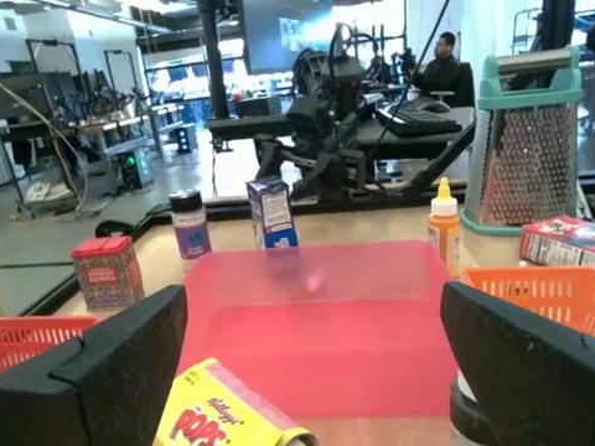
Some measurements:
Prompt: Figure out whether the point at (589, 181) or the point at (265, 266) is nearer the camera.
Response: point at (265, 266)

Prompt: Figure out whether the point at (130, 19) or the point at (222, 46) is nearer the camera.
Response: point at (222, 46)

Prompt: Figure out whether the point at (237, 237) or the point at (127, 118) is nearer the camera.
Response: point at (237, 237)

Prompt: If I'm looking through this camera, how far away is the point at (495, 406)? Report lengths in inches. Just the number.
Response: 3.4

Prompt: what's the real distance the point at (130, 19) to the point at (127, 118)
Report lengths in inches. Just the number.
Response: 48.7

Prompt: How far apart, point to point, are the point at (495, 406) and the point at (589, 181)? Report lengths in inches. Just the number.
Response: 31.4

